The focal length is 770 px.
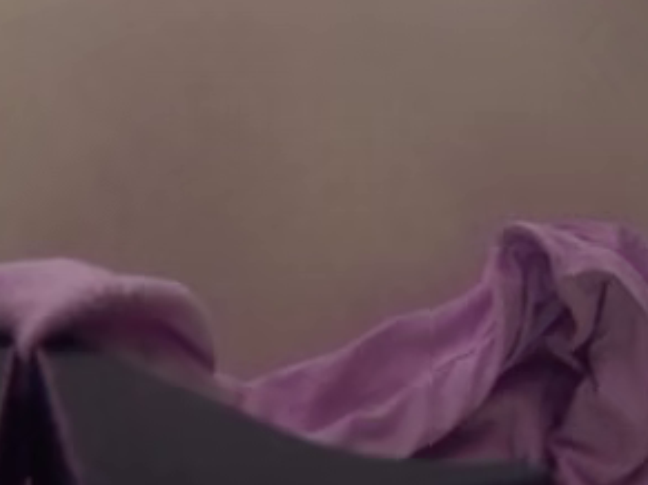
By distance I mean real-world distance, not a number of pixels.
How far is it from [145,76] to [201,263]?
11.1cm

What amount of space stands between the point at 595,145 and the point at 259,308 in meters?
0.322

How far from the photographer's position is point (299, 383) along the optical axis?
302mm

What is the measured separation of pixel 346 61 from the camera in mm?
456

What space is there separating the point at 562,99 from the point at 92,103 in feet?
1.168

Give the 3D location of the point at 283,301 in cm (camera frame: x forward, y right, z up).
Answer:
(34.0, -1.7, -2.6)

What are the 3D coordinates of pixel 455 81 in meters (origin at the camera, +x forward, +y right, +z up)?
(0.498, 0.091, 0.101)

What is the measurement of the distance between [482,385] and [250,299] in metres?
0.111

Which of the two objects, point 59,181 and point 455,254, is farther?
point 455,254

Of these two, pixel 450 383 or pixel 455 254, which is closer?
pixel 450 383

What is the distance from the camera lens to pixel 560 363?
1.173 ft

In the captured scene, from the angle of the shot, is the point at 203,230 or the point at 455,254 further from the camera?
the point at 455,254

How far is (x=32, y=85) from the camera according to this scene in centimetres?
34.2

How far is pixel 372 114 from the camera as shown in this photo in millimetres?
440

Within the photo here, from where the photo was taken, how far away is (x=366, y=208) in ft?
1.300

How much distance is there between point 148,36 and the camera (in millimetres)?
394

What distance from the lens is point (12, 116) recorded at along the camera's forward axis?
12.86 inches

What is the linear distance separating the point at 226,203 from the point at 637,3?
23.41 inches

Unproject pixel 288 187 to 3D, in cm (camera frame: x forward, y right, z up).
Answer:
(37.9, -1.8, 2.7)

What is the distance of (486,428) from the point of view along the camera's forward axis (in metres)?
0.336

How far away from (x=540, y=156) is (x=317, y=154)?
0.580 ft
